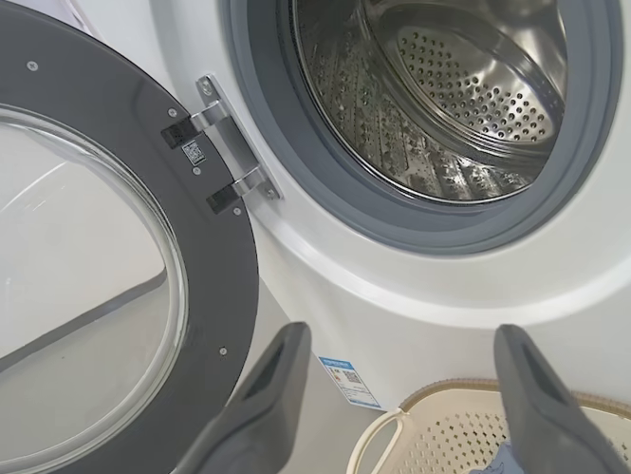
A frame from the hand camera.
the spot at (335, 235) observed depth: 50.8 cm
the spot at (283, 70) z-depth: 46.9 cm
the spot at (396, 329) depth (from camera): 52.3 cm
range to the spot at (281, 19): 45.6 cm
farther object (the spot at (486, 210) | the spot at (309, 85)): the spot at (309, 85)
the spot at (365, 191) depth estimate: 48.4 cm
